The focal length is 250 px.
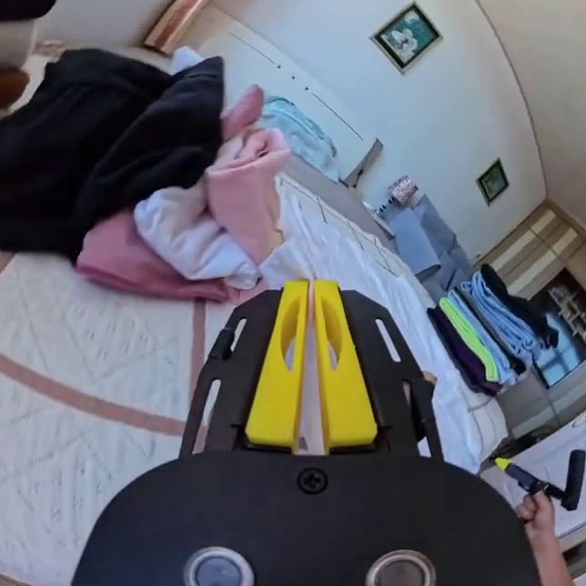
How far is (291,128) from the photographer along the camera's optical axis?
1326mm

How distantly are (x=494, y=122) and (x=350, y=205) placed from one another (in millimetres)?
2033

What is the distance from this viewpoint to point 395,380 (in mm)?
74

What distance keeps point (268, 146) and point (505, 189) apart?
3260 mm

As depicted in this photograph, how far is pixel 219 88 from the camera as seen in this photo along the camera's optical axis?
0.183m

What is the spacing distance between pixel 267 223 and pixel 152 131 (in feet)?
0.381

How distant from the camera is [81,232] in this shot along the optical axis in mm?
139

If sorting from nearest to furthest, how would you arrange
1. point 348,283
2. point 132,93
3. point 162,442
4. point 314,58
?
point 162,442, point 132,93, point 348,283, point 314,58

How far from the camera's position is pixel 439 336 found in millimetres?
746

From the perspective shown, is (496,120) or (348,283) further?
(496,120)

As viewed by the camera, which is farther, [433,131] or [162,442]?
[433,131]

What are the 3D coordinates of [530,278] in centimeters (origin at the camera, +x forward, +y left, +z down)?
(231.4, -295.5, -15.0)

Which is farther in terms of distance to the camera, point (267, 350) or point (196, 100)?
point (196, 100)

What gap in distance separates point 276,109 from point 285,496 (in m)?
1.693

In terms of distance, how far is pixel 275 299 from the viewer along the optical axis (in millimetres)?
110

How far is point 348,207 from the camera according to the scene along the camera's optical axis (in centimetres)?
120.5

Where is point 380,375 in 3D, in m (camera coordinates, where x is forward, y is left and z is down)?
(0.076, -0.028, 0.026)

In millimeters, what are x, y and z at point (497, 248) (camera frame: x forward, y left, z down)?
(2763, -2785, -584)

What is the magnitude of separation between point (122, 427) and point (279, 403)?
0.379 feet

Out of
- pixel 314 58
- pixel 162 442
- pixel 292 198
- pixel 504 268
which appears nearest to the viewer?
pixel 162 442

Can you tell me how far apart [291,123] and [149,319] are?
1.542 meters

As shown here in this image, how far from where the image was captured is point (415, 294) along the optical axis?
0.858 metres

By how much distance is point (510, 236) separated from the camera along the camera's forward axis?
2.625 m
